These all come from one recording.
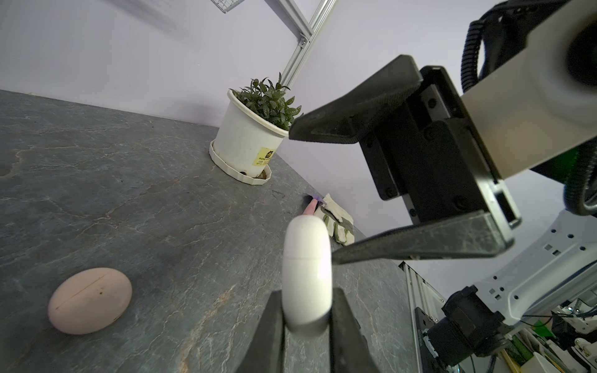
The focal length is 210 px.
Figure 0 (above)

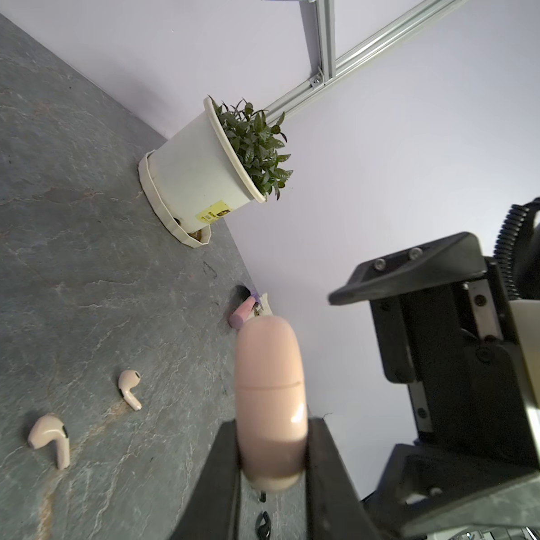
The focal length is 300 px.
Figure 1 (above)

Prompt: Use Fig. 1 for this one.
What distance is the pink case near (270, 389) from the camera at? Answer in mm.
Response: 80

